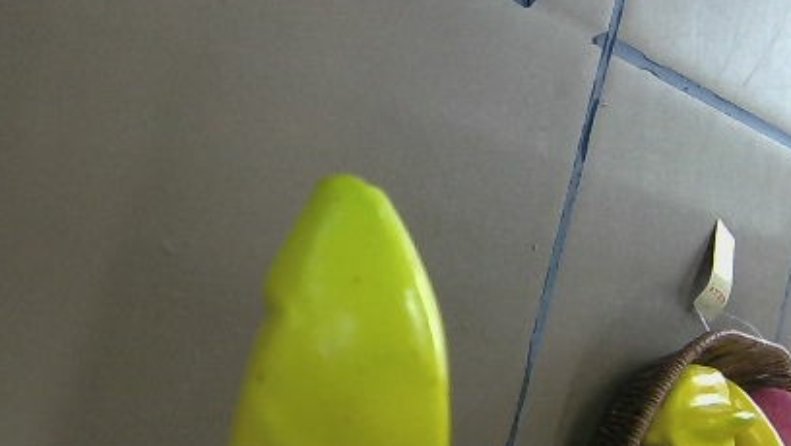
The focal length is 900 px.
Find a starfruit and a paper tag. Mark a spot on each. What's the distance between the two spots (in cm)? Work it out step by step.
Starfruit: at (695, 425), depth ≈ 57.3 cm
Paper tag: at (712, 299), depth ≈ 68.6 cm
Difference across the image ≈ 8.7 cm
Depth difference = 68.6 - 57.3 = 11.3 cm
Total distance = √(difference across the image² + depth difference²) = √(8.7² + 11.3²) = 14.3 cm
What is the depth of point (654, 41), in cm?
59.5
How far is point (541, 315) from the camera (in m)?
0.552
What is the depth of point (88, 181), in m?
0.336
